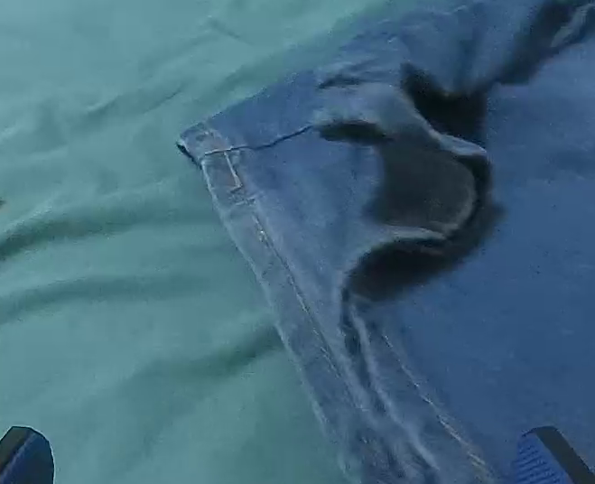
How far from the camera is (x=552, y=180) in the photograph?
7.55 inches

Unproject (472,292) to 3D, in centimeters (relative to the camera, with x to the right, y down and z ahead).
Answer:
(5.7, 1.6, 17.4)

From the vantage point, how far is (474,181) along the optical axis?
0.189 meters

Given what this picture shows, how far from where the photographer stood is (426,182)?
187 millimetres

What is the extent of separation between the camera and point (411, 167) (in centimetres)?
18.9

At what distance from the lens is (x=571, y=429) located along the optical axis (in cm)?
14.1

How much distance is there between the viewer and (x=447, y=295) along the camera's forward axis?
0.175 m

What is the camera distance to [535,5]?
0.228 metres

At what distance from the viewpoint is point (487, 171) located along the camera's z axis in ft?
0.636

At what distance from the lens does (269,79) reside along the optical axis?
278mm

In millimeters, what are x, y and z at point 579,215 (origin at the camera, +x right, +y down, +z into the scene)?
(101, -10, 181)

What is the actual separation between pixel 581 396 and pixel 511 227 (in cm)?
6.5

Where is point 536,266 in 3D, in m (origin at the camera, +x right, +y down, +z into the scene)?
(0.080, 0.008, 0.173)
